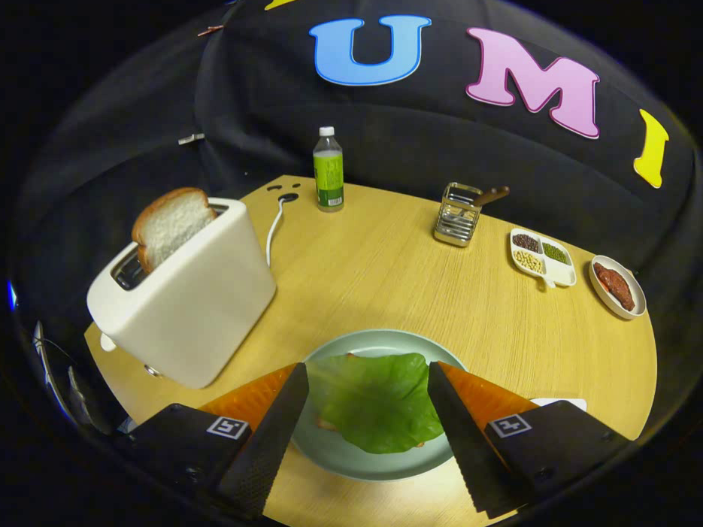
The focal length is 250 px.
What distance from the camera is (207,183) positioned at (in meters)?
0.81

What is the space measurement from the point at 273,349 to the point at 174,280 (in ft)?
0.52

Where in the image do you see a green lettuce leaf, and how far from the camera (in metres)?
(374, 405), 0.171 metres

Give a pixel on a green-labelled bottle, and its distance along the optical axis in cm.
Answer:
(328, 171), 48.2 cm

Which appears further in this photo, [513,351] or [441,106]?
[441,106]

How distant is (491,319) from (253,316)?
1.088 feet

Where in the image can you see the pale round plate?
[374,339]

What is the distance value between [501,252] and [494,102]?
1.355 ft

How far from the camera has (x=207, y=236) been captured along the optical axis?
0.687 ft

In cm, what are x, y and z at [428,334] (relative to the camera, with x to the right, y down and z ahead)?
(9.8, 10.5, 29.7)

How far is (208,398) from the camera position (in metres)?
0.21

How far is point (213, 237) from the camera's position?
214 millimetres

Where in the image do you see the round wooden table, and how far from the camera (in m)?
(374, 270), 0.400 m

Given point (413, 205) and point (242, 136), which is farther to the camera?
point (242, 136)

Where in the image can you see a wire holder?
(458, 215)

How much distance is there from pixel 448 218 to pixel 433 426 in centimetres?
39.5

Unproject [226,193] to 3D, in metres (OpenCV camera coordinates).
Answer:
(-0.522, -0.333, 0.895)

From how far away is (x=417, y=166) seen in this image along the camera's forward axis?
594mm

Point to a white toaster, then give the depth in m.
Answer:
(193, 307), 0.199 m

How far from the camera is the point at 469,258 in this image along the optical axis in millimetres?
419

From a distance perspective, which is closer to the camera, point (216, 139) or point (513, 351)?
point (513, 351)

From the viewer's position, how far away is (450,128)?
18.90 inches

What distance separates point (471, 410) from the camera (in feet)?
0.26
